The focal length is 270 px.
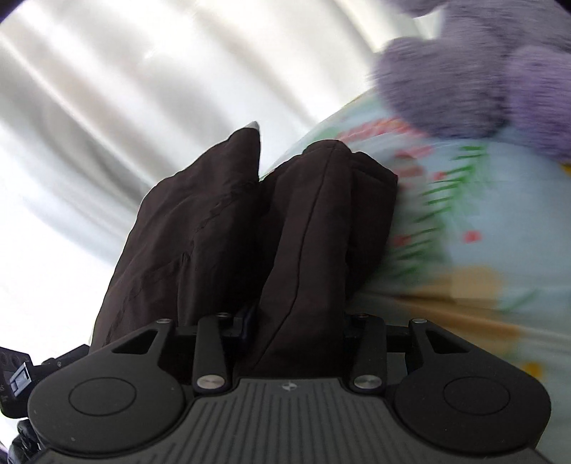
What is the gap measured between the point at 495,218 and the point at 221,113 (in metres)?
0.457

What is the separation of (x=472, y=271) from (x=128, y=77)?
558mm

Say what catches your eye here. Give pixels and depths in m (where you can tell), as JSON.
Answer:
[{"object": "purple bear", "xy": [464, 71], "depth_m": 0.130}, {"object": "garment", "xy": [200, 232]}]

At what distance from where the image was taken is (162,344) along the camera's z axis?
70 mm

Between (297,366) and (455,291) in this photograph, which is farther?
(455,291)

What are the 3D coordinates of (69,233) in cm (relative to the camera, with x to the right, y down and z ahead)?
(-59.9, -3.0, 54.1)

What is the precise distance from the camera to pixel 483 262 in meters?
0.120

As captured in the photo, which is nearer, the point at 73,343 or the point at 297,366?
the point at 297,366

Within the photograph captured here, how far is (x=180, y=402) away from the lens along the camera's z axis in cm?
4.7

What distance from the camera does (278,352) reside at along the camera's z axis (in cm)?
8.8

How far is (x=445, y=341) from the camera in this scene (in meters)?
0.072

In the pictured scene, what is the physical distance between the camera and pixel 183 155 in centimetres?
48.5

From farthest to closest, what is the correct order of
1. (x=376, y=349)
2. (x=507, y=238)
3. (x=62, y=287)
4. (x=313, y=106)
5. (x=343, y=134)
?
(x=62, y=287)
(x=313, y=106)
(x=343, y=134)
(x=507, y=238)
(x=376, y=349)

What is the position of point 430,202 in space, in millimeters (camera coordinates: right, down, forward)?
(95, -28, 162)

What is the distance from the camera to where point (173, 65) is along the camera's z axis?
0.355 meters

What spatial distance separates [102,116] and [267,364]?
1.842 feet

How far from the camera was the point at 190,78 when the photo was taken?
379 millimetres

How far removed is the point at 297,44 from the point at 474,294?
0.444m
